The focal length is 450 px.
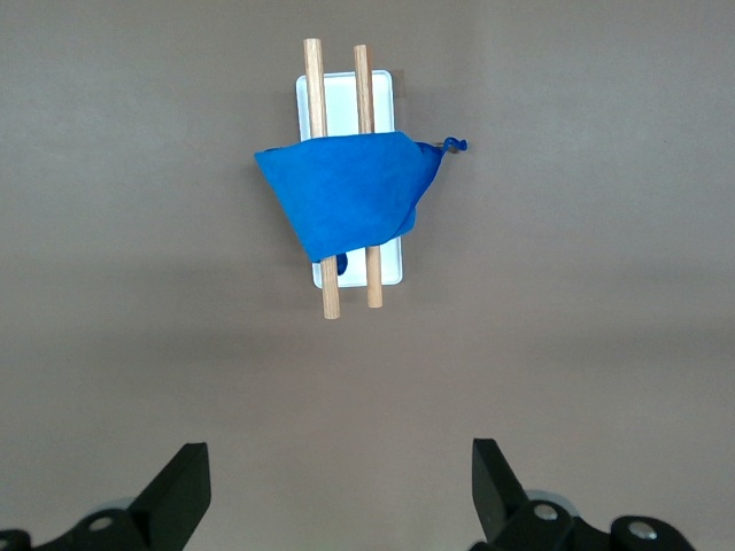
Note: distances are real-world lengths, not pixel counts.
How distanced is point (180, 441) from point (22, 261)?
29.5cm

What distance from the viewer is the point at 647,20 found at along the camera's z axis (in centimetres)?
47.7

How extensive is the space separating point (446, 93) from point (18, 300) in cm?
56.9

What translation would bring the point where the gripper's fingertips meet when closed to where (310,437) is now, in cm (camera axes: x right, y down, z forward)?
(-6.9, 14.4, 41.8)

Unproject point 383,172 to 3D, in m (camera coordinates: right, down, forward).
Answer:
(0.011, -0.098, 0.403)

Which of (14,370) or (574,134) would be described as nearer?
(574,134)

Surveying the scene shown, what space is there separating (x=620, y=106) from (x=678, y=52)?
0.258 feet

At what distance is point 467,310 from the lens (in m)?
0.545

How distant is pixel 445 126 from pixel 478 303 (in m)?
0.211

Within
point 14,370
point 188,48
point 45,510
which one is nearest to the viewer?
point 188,48

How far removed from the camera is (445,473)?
592 mm

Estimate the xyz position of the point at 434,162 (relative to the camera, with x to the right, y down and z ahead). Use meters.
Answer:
(0.069, -0.128, 0.482)

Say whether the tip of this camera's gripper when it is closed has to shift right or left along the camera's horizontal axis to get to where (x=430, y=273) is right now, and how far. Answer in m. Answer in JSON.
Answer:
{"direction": "right", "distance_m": 0.081}

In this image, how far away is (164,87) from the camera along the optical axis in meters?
0.494

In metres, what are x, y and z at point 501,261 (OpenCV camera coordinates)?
(0.156, -0.023, 0.532)

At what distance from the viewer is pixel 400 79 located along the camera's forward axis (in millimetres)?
491

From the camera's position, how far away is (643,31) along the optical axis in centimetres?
47.9

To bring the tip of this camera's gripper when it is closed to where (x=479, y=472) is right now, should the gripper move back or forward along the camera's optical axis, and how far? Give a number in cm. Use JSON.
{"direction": "back", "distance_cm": 2.5}

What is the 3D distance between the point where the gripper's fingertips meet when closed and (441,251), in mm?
390

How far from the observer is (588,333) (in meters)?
0.550

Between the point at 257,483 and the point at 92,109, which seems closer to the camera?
the point at 92,109

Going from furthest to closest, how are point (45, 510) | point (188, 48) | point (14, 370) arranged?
point (45, 510) → point (14, 370) → point (188, 48)

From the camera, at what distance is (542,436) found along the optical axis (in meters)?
0.580

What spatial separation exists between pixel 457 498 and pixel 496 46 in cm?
56.5

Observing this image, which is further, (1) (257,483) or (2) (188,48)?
(1) (257,483)

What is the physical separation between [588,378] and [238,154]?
50.9 centimetres

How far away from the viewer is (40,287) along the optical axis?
54.0 cm
